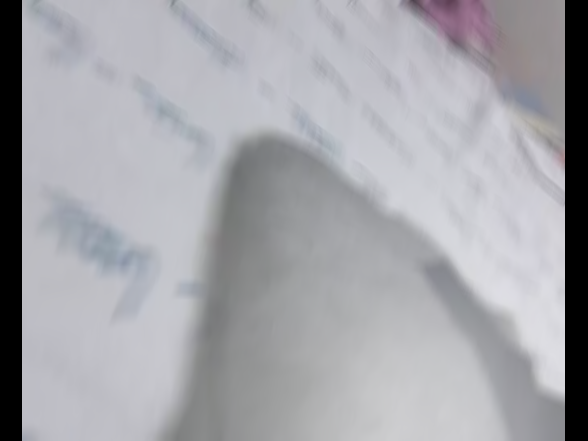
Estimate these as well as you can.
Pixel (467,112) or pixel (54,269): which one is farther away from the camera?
Pixel (467,112) is deeper.
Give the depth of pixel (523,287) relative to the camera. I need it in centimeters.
It's 42.8 centimeters away.
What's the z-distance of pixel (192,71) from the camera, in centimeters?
That's 22.9 centimeters.
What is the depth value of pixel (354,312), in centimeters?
Looks like 17.7 centimeters.
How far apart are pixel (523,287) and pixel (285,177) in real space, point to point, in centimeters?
Just about 28.7 centimeters.
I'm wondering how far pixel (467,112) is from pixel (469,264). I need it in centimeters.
Somewhere around 22.0 centimeters.
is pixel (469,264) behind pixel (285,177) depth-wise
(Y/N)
Y
